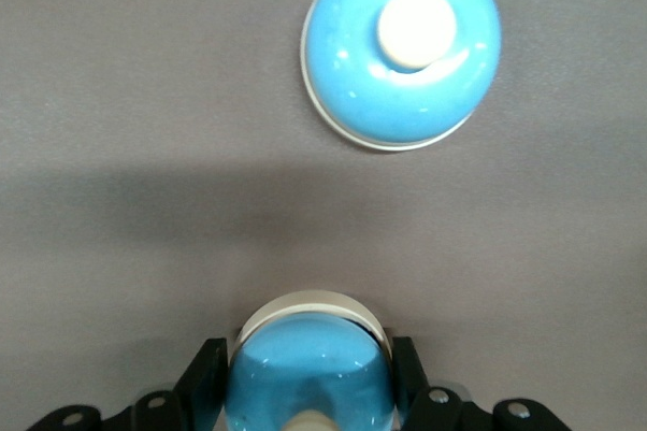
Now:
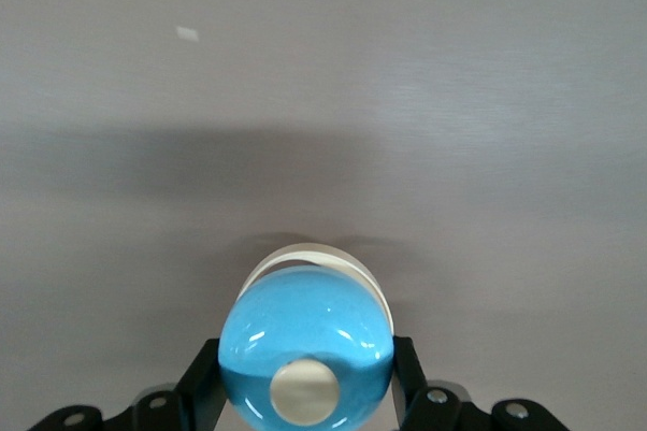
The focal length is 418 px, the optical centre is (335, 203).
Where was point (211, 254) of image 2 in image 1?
[67, 16]
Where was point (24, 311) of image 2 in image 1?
out of view
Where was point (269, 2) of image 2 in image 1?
out of view
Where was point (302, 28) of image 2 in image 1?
out of view
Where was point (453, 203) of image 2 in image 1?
out of view
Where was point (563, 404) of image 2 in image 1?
[550, 162]
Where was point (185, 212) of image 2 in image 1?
out of view
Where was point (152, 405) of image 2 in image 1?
on the gripper
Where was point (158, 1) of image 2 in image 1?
out of view
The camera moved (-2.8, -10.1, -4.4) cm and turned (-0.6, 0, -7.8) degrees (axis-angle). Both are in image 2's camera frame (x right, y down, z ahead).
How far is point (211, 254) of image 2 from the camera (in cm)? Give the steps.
Same point in image 1: (67, 16)
Lens distortion: small
With the camera's turn undone = (67, 16) rotated by (0.6, 0, 7.8) degrees = (94, -24)
Shift in y = -24 - 254 = -278 px
Pixels from centre = -24 - 203 = -227 px
Depth = (focal length * move down - pixels from centre * move ahead) / shift = (418 * (-10.1) - (-227) * (-4.4)) / (-278) = (-4221.8 - 998.8) / (-278) = -5220.6 / (-278) = 18.8 cm
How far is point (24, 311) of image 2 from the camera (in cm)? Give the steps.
Same point in image 1: out of view, so can't triangulate
Estimated depth: about 19.1 cm
